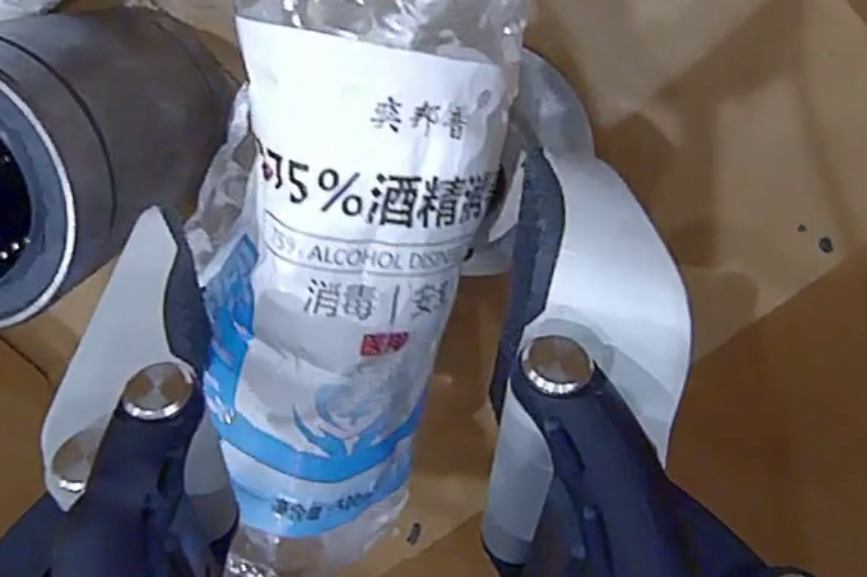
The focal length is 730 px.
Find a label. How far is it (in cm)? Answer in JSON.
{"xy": [375, 177], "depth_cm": 10.8}
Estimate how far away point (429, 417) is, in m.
0.197
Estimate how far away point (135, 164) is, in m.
0.137
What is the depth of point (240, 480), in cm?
12.8
